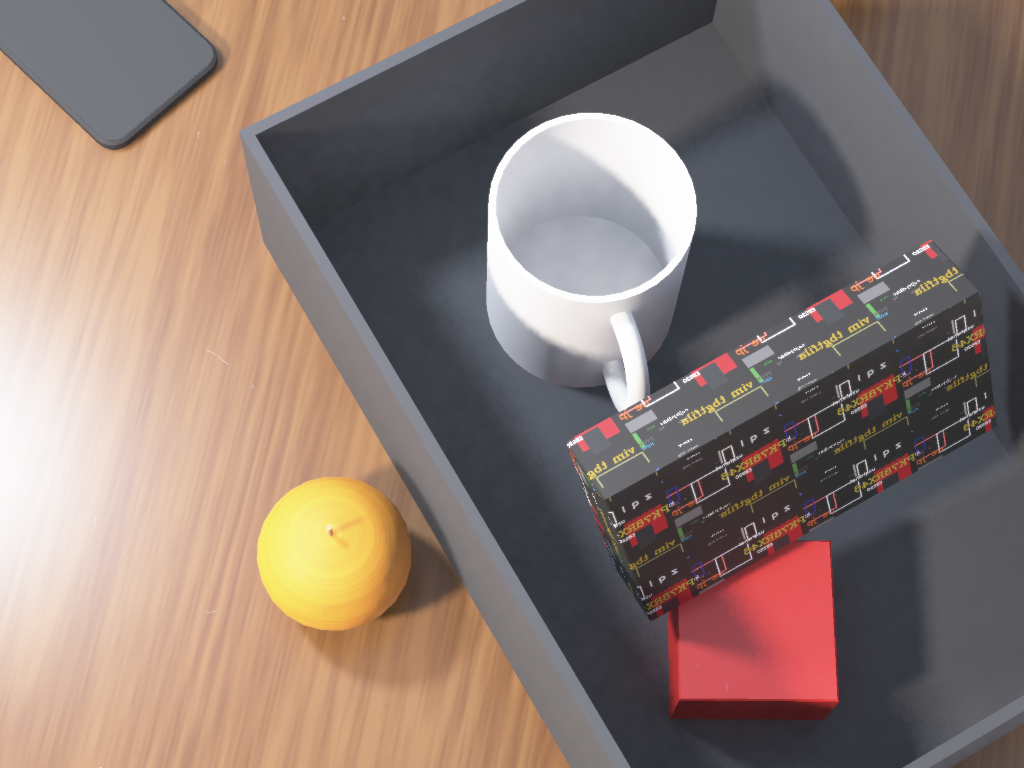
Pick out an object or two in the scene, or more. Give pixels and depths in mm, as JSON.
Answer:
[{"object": "box", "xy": [789, 429], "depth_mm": 872}]

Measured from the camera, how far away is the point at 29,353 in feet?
3.327

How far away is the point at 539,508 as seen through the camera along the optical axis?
0.990m

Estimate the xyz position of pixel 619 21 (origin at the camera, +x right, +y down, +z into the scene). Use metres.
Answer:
(0.052, -0.174, 1.020)

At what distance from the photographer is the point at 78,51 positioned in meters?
1.061

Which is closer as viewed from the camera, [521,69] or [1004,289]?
[1004,289]

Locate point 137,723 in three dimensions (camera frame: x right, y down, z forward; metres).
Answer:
(-0.168, 0.153, 0.955)

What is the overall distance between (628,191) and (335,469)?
19.0cm

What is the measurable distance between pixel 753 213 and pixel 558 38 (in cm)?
13.2

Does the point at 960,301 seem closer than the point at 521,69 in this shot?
Yes

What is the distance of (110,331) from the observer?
101.9cm

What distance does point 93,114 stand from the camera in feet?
3.441

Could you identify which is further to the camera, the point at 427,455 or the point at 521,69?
the point at 521,69

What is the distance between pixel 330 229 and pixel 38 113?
16.0 centimetres

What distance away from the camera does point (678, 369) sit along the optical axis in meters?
1.015

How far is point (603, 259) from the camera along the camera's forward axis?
3.377 feet

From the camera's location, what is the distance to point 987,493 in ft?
3.272

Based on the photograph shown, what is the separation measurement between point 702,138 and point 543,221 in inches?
3.68
